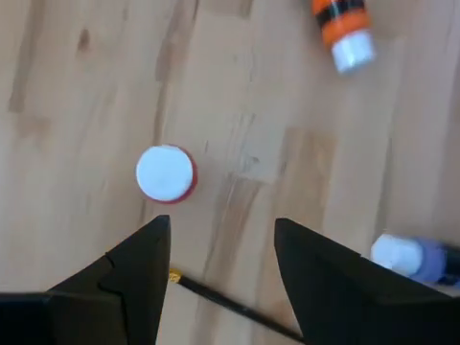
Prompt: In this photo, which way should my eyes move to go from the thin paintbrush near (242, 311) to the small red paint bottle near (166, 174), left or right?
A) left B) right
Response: A

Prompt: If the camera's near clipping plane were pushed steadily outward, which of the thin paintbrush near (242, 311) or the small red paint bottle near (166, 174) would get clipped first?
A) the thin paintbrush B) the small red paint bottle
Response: B

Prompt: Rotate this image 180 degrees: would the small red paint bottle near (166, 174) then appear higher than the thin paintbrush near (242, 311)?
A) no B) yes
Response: A

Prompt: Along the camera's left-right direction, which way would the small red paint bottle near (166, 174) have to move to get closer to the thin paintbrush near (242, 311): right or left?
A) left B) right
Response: B

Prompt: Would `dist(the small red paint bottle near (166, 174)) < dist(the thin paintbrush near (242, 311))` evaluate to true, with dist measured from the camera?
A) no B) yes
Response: B

